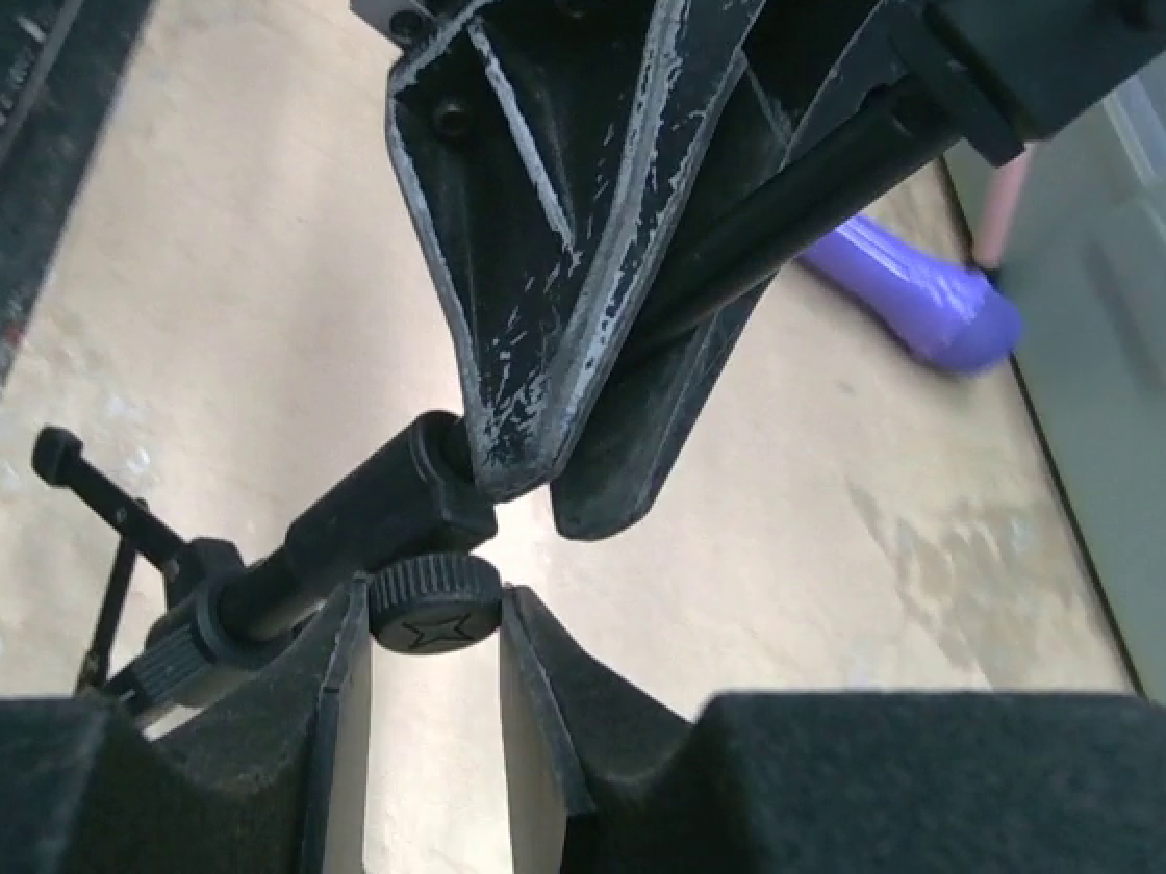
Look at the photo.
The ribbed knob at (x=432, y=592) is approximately 1.9 cm in width.
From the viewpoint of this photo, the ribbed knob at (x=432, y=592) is 13.2 cm away.
